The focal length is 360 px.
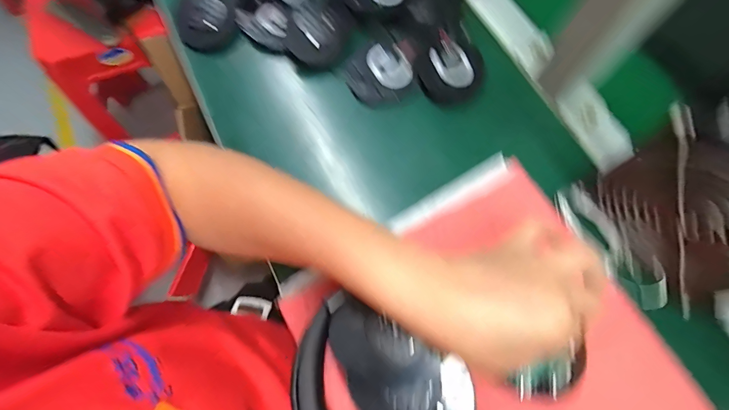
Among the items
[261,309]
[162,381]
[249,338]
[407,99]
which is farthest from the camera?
[261,309]

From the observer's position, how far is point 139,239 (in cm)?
21.1

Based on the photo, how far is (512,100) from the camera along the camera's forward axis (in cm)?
34.2

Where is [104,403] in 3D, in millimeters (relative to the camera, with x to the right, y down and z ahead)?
(-118, 91, 163)

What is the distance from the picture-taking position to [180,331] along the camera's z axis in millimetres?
236

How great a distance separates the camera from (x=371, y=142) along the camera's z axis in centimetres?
39.1

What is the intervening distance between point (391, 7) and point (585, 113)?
216 millimetres

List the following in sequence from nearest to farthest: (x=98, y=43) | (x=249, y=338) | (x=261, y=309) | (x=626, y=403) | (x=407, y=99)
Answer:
1. (x=626, y=403)
2. (x=249, y=338)
3. (x=407, y=99)
4. (x=261, y=309)
5. (x=98, y=43)

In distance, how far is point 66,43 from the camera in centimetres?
70.7

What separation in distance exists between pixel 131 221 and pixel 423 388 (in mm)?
205

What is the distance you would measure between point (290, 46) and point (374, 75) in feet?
0.292

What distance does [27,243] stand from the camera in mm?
157

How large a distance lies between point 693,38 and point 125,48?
916 mm

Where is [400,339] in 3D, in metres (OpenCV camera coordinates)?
(0.024, 0.089, 0.236)

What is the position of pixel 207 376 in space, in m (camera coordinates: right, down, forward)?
(-0.101, 0.110, 0.229)

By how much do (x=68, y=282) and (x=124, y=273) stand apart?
0.031 metres

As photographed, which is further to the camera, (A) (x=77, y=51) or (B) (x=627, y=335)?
(A) (x=77, y=51)

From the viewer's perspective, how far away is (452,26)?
1.183ft

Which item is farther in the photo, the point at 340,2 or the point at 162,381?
the point at 340,2

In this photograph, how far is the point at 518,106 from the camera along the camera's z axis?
34.2 centimetres

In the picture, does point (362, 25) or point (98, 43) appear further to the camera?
point (98, 43)

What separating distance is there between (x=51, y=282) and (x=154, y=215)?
0.201 ft

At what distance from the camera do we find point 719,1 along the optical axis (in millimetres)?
393
